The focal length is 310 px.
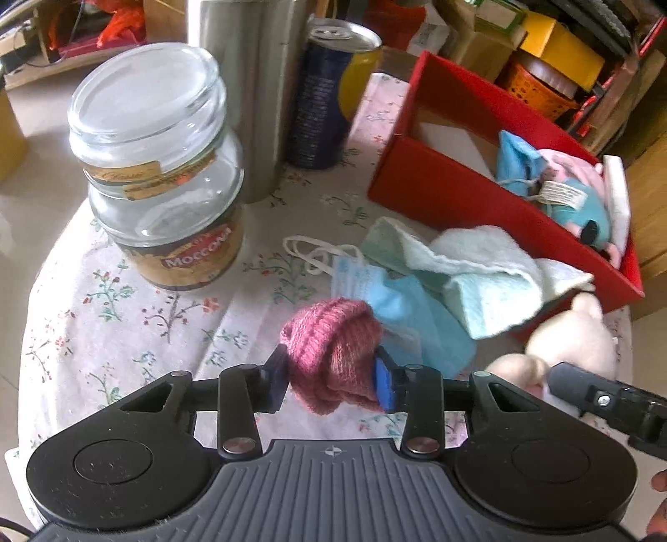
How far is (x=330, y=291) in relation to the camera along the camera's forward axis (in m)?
0.205

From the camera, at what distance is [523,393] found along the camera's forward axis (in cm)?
7.7

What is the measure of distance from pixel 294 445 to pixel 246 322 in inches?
5.28

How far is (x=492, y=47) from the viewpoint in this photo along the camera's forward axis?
47.8cm

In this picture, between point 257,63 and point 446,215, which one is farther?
point 446,215

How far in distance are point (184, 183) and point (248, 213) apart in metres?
0.113

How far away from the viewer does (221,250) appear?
15.6 cm

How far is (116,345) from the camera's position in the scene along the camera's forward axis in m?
0.161

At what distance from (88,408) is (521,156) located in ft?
1.413

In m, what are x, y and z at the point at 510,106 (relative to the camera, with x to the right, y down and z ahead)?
(0.199, -0.196, 0.265)

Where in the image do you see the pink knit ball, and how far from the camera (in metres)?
(333,354), 0.126 metres

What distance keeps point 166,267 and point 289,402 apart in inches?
4.06

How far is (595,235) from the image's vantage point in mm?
167

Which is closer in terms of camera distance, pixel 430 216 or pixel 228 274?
pixel 228 274

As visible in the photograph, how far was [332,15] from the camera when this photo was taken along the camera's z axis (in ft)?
1.437

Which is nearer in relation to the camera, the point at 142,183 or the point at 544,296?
the point at 142,183

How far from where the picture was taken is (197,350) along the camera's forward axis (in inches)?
6.82

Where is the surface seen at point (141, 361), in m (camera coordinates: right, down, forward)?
(-0.118, 0.049, 0.162)
